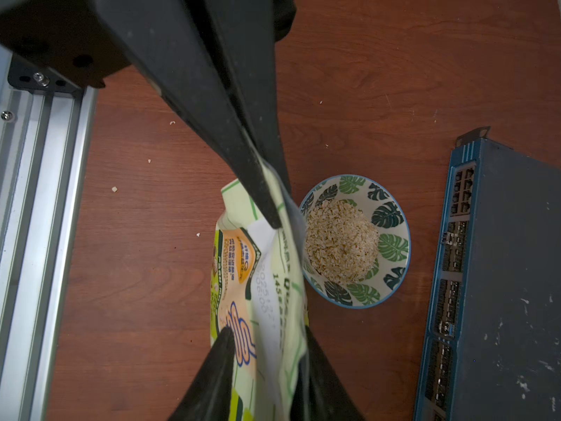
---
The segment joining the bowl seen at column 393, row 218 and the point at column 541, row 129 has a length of 0.340m.
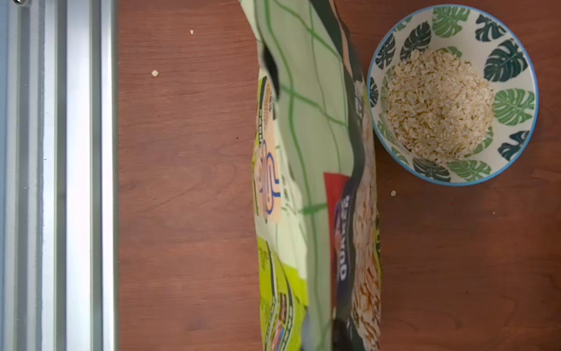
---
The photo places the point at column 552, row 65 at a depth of 0.252m.
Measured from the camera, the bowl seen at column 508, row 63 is 0.219m away.
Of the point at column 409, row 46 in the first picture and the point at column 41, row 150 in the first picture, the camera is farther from the point at column 409, row 46 in the first picture.
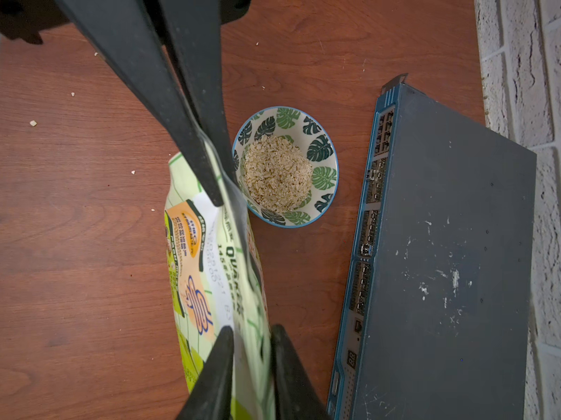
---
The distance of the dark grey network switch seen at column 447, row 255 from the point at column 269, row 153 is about 0.281m.
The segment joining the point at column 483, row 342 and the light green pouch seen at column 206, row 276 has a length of 0.427m.
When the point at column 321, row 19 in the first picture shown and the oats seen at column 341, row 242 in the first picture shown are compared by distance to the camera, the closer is the oats seen at column 341, row 242 in the first picture shown.
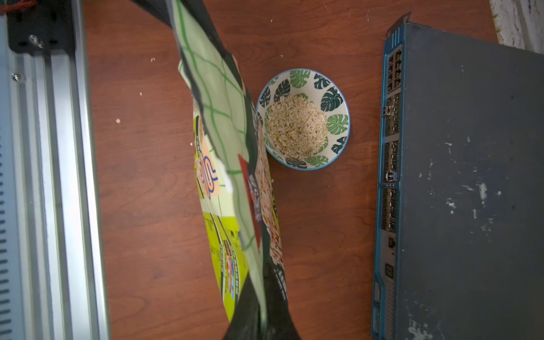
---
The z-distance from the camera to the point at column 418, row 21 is 0.344m.
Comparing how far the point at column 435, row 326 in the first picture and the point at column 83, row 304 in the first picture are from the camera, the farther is the point at column 435, row 326 in the first picture.
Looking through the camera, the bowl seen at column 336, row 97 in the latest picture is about 0.255m away.
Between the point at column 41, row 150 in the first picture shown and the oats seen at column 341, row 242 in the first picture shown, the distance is 0.341m.
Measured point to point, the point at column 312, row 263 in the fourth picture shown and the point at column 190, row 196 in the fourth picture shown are 0.199m apart.
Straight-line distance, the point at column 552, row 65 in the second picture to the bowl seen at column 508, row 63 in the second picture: 0.079m.
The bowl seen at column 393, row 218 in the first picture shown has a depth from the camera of 0.260m.
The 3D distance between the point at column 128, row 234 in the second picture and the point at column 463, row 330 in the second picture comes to 0.295m.
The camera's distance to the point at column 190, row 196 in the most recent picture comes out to 0.268m.
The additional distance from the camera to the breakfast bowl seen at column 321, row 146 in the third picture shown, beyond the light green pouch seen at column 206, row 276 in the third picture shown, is 0.166m.
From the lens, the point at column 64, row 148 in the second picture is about 0.310m away.
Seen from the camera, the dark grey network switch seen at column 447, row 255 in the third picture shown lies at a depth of 0.354m.
